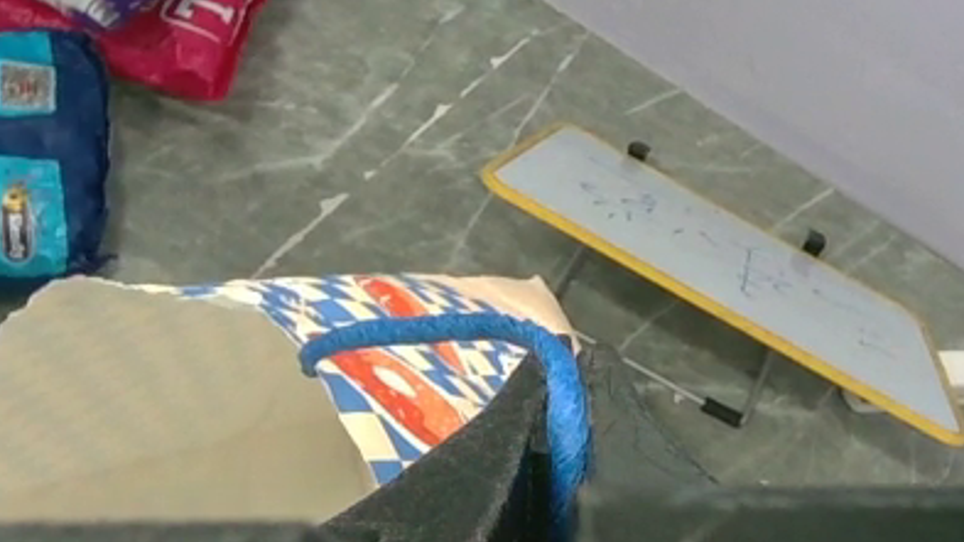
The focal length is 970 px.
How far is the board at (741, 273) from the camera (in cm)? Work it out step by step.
Physical size ≈ 29.4 cm
Edges: (513, 148), (947, 387)
Size in pixels = √((947 − 513)² + (387 − 148)²) = 495 px
Depth = focal length × physical size / size in pixels = 970 × 29.4 / 495 = 57.6 cm
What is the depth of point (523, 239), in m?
0.67
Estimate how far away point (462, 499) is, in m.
0.08
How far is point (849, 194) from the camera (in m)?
0.79
